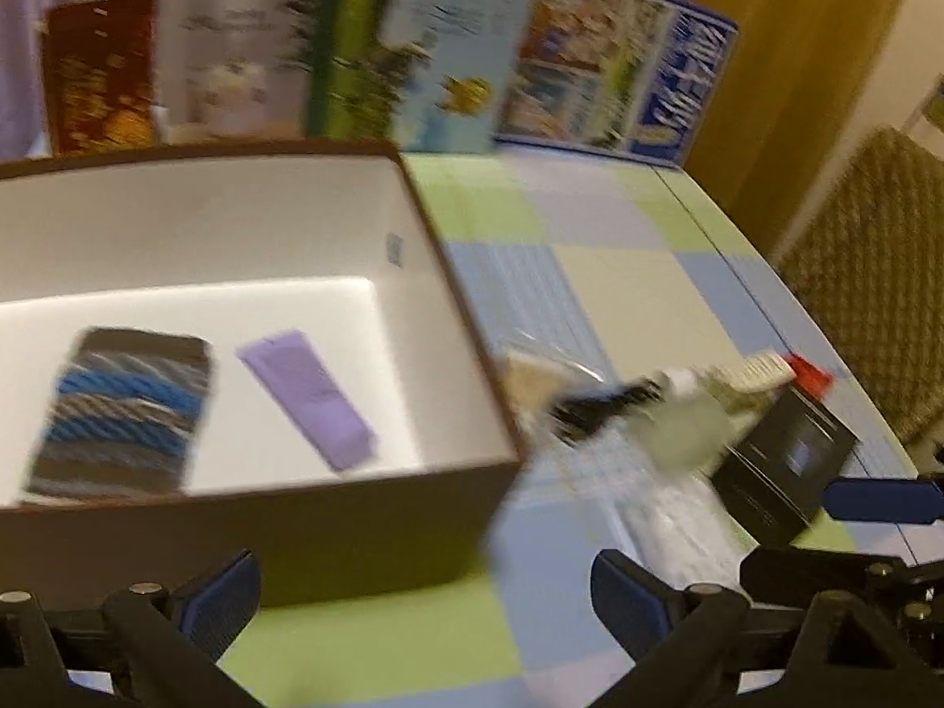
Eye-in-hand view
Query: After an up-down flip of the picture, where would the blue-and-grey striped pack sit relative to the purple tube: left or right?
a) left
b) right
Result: a
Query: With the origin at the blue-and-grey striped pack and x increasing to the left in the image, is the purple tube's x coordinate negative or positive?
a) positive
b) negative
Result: b
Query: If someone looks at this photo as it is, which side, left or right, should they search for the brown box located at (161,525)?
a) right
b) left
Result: b
